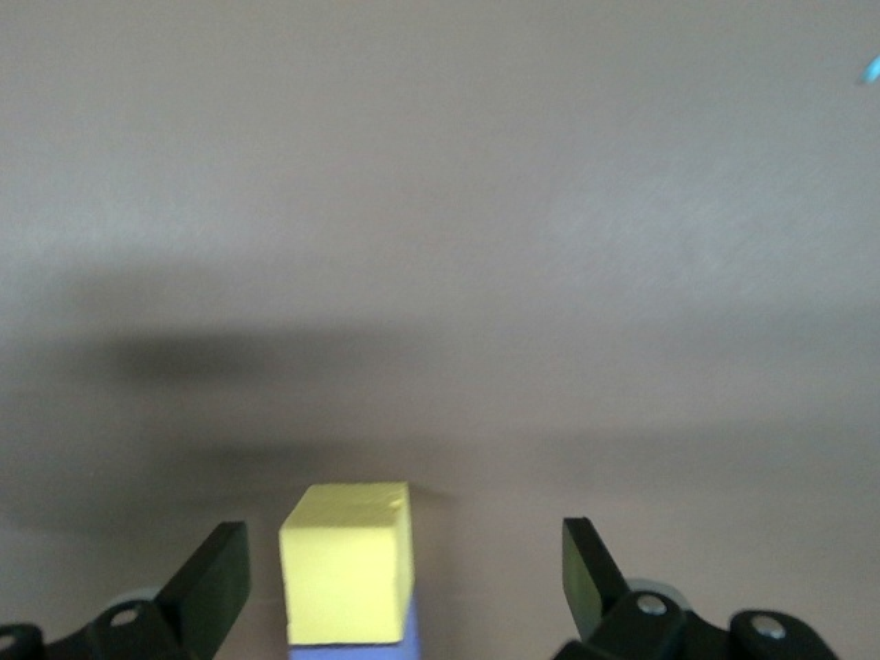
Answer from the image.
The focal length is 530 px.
How big a vertical shift, in the gripper's own frame, aims the gripper at the yellow block (cm)?
Answer: Down: 5.2 cm
How far across, left or right, is the yellow block from the jaws (cm)?
Answer: Left: 3.6 cm
What is the remaining forward travel for the fingers to reach the yellow block (cm)?
Answer: About 9.4 cm
